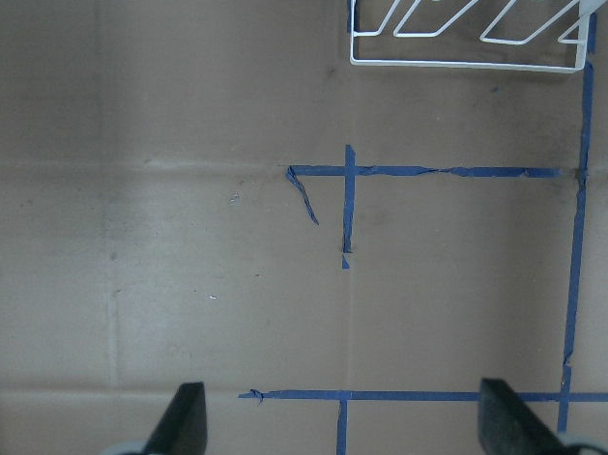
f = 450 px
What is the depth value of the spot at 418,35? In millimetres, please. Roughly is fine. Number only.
442
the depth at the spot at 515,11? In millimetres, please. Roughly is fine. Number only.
442
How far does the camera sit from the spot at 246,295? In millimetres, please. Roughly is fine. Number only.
475
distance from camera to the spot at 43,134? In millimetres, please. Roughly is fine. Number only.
457
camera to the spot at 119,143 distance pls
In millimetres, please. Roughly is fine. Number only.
458
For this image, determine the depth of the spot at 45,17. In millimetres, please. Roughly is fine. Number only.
444
